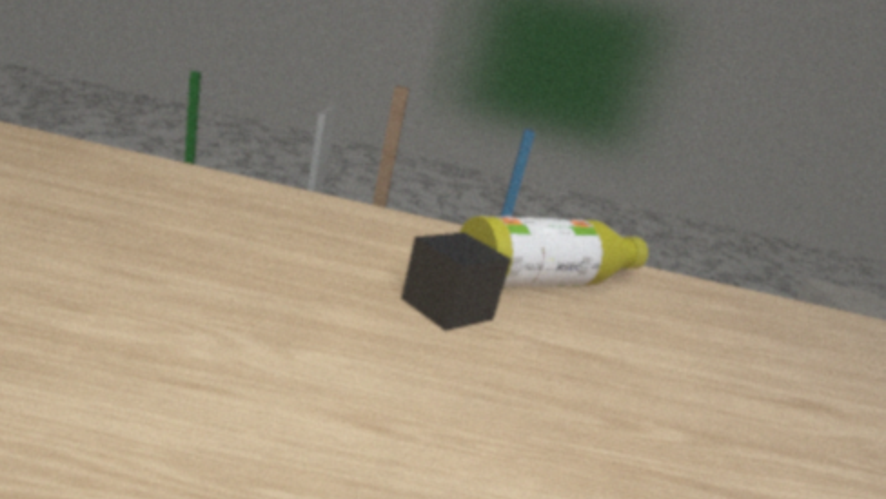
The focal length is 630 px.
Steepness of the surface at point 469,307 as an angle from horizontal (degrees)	90
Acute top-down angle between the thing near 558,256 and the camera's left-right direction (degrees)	30
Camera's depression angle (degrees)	20
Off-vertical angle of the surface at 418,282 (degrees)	0
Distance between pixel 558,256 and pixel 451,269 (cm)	12.4
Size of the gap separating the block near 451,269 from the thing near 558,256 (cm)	1.7
